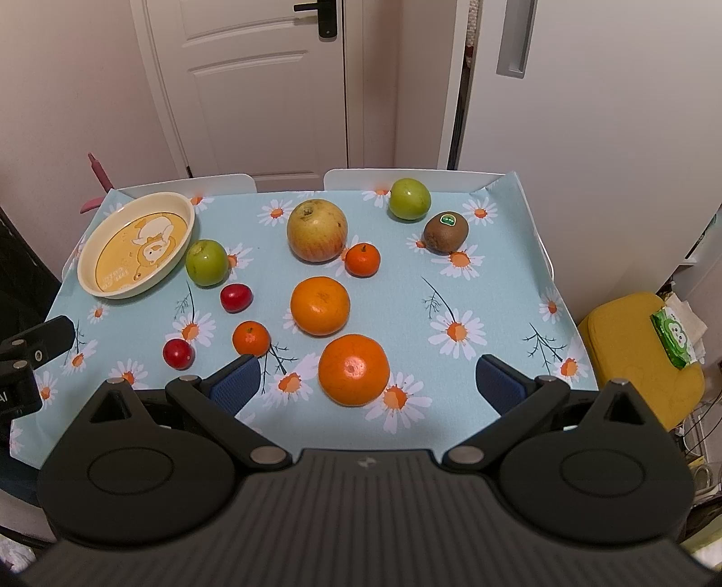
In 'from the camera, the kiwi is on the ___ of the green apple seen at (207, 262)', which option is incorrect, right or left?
Left.
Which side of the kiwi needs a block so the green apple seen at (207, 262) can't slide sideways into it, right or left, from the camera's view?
Left.
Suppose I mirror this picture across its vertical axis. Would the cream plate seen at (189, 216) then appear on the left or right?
Right.
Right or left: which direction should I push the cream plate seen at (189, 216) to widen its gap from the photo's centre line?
Left.
